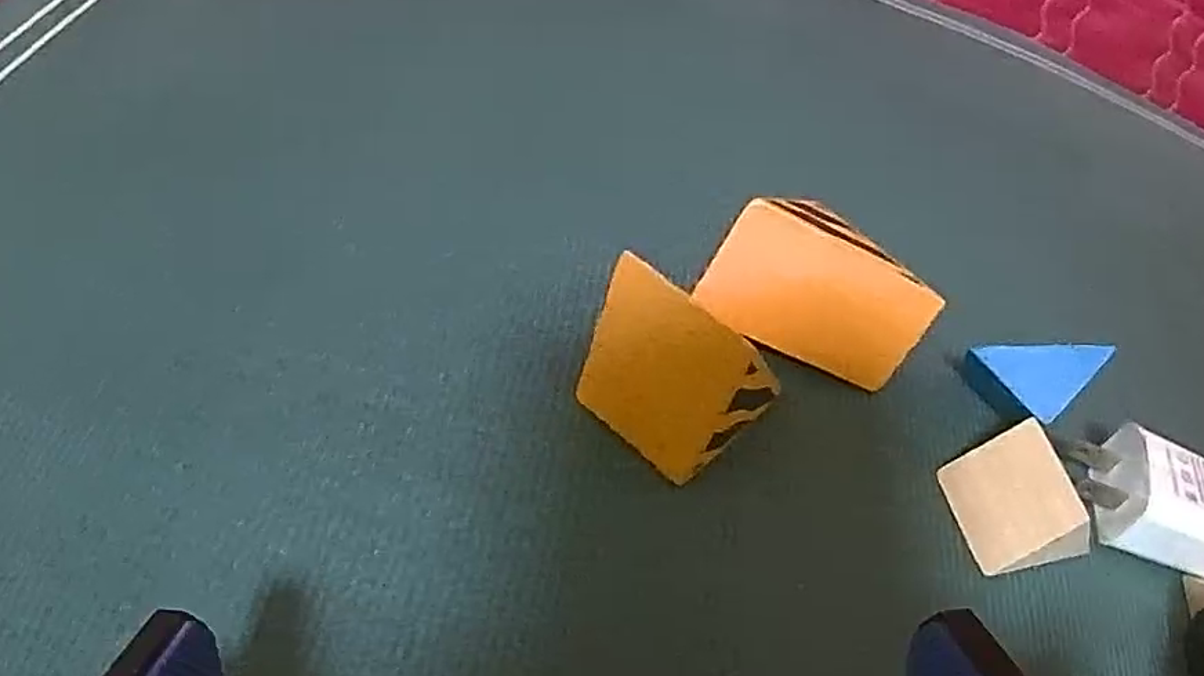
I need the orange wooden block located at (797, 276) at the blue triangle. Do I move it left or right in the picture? right
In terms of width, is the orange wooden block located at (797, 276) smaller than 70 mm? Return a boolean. true
